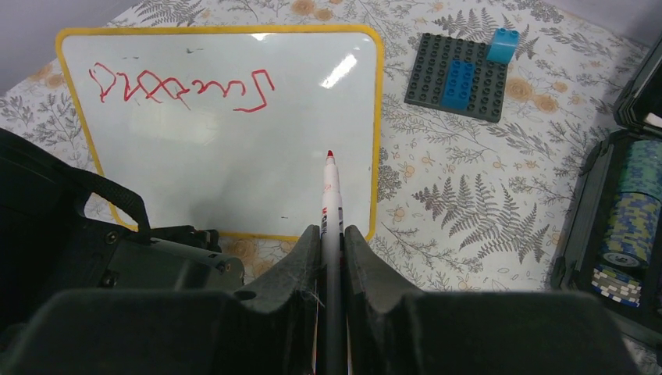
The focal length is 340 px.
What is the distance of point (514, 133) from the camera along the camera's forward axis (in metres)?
0.438

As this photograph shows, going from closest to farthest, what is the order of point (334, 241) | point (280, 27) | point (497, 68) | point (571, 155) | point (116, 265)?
point (334, 241) < point (116, 265) < point (280, 27) < point (571, 155) < point (497, 68)

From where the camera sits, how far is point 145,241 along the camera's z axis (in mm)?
168

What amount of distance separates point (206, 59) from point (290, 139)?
0.325ft

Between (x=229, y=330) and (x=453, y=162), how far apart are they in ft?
1.398

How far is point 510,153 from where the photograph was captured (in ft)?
1.402

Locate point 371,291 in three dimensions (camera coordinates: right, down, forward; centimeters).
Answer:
(0.9, 2.3, 7.8)

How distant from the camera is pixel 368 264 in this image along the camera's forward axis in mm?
98

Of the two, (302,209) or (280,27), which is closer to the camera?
(280,27)

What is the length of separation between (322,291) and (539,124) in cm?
44.7

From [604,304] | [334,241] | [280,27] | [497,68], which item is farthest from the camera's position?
[497,68]

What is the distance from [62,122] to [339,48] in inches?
17.95

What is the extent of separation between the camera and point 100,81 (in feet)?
1.022

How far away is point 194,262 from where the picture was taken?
6.14 inches

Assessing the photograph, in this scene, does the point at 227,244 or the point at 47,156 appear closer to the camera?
the point at 47,156

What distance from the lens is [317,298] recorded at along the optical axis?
104 millimetres

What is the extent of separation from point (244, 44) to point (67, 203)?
18.5 centimetres

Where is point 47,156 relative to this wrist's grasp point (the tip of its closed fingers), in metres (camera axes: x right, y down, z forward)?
(-0.130, -0.034, 0.003)

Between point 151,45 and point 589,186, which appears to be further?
point 589,186

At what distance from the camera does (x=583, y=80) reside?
1.533 ft

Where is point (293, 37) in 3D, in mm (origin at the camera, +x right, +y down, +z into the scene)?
(-34, -126, 276)

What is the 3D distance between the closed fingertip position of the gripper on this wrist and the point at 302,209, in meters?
0.207

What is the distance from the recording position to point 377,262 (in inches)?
3.89

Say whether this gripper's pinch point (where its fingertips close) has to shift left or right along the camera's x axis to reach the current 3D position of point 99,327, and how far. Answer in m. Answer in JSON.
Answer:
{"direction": "left", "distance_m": 0.021}

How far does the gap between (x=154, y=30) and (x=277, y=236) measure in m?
0.225

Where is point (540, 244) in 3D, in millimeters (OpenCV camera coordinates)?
(234, 61, 380)

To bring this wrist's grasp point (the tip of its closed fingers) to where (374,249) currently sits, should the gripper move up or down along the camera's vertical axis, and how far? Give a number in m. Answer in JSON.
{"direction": "down", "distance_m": 0.048}
